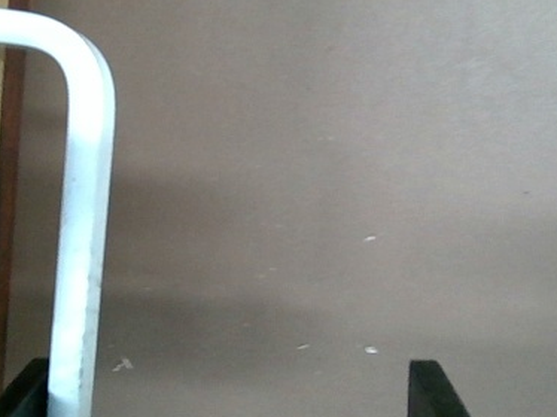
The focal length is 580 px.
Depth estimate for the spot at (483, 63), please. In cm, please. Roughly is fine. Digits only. 26
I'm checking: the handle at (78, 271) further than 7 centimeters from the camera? yes
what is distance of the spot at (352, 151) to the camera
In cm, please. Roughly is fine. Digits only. 27
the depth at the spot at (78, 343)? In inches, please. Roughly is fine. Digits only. 5
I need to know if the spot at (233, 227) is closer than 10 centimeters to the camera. no
